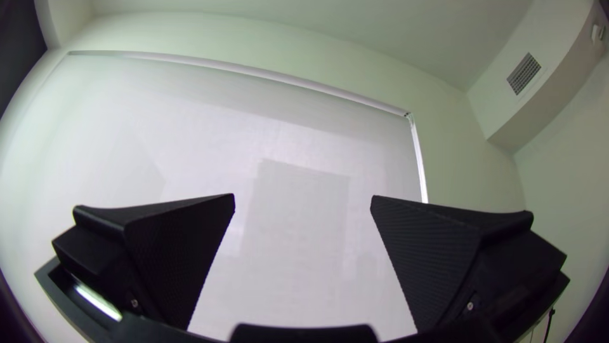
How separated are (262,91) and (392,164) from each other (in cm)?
48.4

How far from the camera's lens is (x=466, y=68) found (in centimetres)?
94.1

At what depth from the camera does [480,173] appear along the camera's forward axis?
746 millimetres

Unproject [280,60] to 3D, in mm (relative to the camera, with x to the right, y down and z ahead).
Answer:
(-86, -321, 785)

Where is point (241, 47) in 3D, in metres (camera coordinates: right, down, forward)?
(-0.247, -0.386, 0.783)

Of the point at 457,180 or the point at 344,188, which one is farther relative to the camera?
the point at 457,180

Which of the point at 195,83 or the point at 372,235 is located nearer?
the point at 372,235

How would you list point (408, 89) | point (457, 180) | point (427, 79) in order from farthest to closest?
1. point (427, 79)
2. point (408, 89)
3. point (457, 180)

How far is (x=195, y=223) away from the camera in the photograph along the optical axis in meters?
0.07

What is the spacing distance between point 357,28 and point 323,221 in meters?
0.87

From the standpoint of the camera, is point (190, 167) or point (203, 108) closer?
point (190, 167)

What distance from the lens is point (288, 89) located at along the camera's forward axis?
71.9cm

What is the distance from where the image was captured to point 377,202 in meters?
0.10

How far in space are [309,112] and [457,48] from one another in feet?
3.02

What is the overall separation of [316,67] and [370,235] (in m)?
0.63

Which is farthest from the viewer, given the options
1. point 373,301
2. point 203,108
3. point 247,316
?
point 203,108

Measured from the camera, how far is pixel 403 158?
0.68 metres

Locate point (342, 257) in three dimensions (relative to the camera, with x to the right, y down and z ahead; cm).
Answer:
(9.4, 27.2, 47.2)

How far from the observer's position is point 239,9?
89.4 centimetres

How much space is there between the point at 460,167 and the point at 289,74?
0.78 m

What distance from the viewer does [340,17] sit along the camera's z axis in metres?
0.88

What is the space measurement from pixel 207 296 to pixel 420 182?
0.69 m

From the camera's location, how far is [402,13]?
2.646ft
